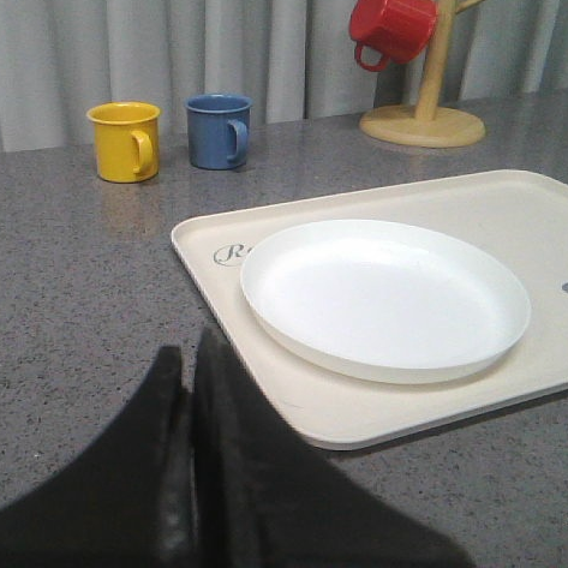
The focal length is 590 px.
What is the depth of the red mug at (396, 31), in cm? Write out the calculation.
True size ~ 9.0 cm
Endpoints: (350, 31), (432, 31)
Size in the image = 432 - 350 = 82 px
Depth = focal length * true size / size in the image = 590 * 9.0 / 82 = 64.8 cm
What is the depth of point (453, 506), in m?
0.267
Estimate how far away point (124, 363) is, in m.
0.361
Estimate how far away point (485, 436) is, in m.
0.302
